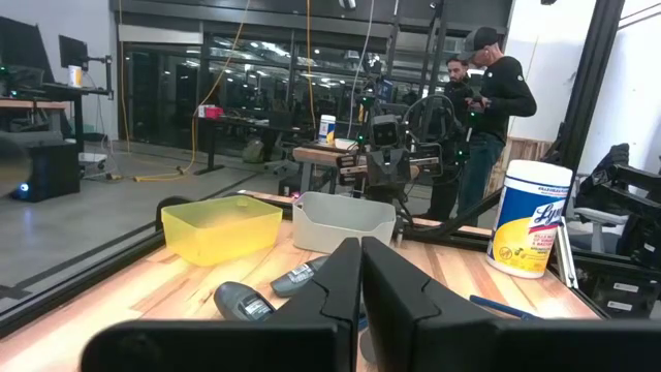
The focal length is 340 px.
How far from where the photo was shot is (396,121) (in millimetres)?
600

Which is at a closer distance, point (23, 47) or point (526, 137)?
point (23, 47)

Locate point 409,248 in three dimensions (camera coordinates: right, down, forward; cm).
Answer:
(16.3, 12.7, 71.3)

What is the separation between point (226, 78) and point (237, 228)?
181.00 inches

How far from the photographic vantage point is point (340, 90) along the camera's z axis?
14.541ft

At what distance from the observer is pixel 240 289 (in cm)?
40.5

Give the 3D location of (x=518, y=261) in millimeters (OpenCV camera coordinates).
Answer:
(355, 139, 634)

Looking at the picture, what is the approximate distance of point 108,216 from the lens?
293.6 cm

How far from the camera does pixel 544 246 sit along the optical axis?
2.051 ft

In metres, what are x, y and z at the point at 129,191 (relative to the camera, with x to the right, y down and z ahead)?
(-2.228, 0.028, 3.638)

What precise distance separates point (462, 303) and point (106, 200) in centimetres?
396.8

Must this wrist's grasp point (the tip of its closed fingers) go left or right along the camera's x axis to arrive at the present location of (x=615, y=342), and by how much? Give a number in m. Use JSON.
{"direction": "right", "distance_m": 0.020}

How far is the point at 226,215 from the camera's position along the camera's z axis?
0.674 m

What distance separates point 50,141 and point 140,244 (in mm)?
3633

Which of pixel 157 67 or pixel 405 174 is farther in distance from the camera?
pixel 157 67

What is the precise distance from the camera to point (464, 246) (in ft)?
2.462

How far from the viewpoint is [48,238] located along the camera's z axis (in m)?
2.408

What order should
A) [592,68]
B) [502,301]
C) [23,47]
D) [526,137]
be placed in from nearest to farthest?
[502,301], [592,68], [23,47], [526,137]

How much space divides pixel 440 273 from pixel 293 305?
597 mm

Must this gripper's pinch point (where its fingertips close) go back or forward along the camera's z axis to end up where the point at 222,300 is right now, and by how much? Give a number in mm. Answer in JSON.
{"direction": "forward", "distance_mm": 292}

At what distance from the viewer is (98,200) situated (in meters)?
3.284

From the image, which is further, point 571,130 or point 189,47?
point 189,47

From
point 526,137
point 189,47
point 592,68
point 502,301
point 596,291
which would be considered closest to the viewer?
point 502,301

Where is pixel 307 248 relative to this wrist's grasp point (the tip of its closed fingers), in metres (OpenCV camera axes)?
(-0.059, 0.094, 0.528)

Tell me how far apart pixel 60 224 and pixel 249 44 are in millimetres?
3107

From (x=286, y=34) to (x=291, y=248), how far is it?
4.397m

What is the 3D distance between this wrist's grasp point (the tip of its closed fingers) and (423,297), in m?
0.044
